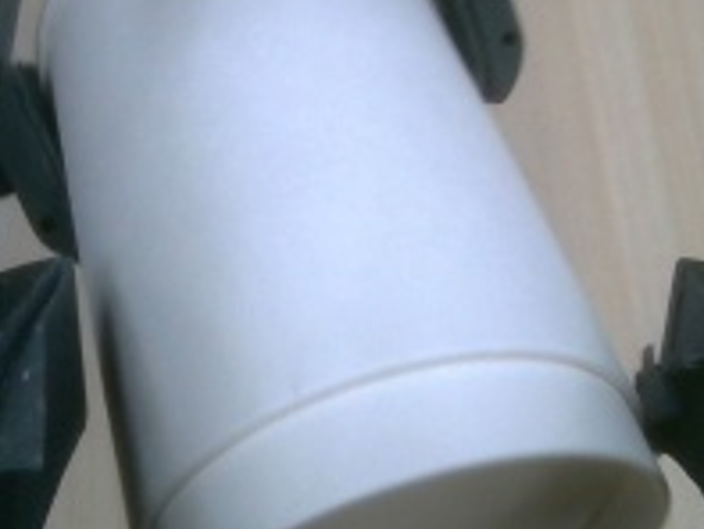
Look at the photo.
From the viewpoint of this photo, the cup at (330, 262) is 0.090 meters away.
In this image, the depth of the surface at (387, 159) is roughly 0.099 meters.
A string stretched from the cup at (330, 262) to the surface at (687, 1) would measure 0.252 meters.
Along the camera's viewing axis, the surface at (687, 1) is 0.288 meters out.
The z-distance from the camera to the surface at (641, 473) is 0.091 meters.
